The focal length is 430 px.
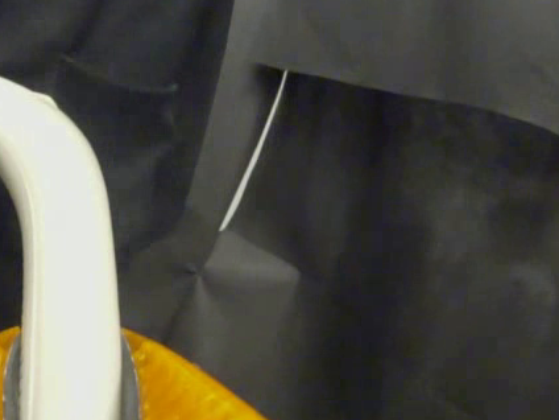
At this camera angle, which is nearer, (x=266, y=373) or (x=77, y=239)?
(x=77, y=239)

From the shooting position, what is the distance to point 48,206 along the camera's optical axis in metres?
0.113

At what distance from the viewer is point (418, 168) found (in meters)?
0.702

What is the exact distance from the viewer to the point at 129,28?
10.34 inches

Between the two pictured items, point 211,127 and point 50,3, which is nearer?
point 50,3

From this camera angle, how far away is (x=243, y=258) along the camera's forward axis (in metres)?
0.963

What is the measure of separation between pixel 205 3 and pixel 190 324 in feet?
2.817

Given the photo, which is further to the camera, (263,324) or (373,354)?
(263,324)

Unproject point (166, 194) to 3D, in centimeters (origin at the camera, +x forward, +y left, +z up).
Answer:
(37.5, 10.2, 1.6)

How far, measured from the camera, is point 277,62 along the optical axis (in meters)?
0.819

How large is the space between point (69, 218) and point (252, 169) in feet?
2.969

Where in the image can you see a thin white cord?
[257,151]

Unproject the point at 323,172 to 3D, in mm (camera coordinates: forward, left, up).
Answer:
(867, -93, 82)

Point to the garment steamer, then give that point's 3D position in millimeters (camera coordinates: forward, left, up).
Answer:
[52, 250], at (107, 63, -14)

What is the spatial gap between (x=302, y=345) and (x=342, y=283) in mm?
165

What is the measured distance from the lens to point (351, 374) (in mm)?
745

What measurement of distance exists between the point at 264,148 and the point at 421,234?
0.463m

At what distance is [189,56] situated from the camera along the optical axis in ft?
1.068

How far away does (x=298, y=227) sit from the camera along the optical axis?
900mm
